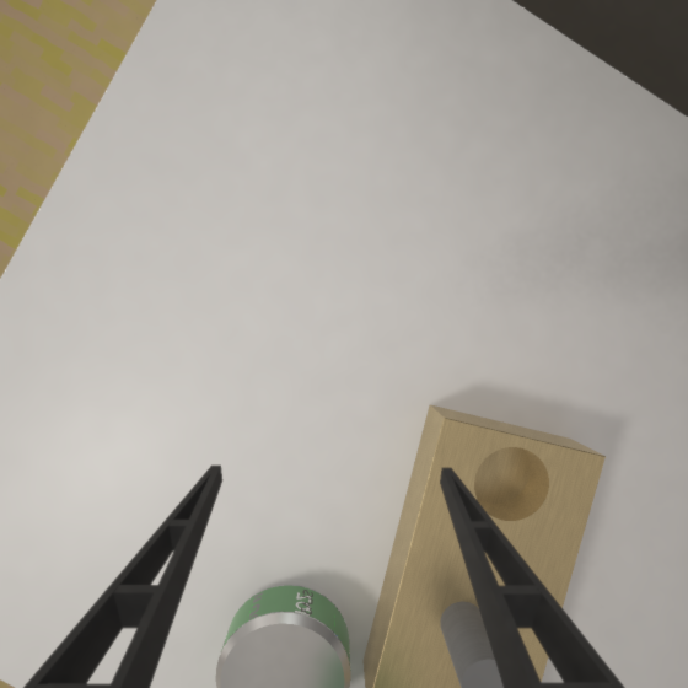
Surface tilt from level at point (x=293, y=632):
0 degrees
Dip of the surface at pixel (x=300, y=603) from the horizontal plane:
90 degrees
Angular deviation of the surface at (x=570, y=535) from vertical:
90 degrees
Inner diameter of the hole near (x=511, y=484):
1.8 inches
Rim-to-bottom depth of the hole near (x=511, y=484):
0.9 inches
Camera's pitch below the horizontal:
86 degrees
